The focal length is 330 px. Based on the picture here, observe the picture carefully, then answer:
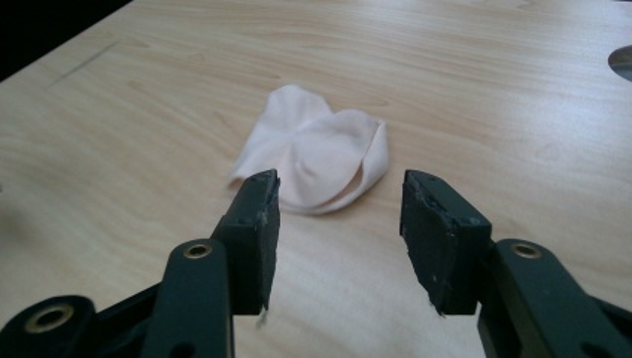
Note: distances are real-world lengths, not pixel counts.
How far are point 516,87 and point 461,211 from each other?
198 millimetres

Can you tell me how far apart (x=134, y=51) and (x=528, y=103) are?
0.374 metres

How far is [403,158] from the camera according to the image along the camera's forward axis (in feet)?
0.671

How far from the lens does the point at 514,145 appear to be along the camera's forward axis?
0.644ft

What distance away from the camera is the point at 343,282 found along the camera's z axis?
16.4 centimetres

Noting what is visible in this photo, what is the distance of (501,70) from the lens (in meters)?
0.237

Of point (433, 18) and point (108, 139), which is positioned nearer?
point (108, 139)

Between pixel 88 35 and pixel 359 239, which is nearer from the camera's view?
pixel 359 239

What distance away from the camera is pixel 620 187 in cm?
17.0

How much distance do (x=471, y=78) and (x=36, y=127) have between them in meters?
0.375

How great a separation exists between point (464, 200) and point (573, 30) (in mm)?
268

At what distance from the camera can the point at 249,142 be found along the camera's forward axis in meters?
0.218

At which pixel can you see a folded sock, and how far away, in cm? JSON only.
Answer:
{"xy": [316, 157], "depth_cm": 19.4}

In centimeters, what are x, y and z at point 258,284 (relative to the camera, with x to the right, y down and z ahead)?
(-1.3, 2.4, 7.5)

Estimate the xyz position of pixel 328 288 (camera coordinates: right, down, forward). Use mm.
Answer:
(7, 55, 163)

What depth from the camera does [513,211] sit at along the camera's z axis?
172 mm

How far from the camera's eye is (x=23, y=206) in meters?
0.235

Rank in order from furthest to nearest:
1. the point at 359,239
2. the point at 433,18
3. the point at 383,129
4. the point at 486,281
the point at 433,18 > the point at 383,129 > the point at 359,239 > the point at 486,281
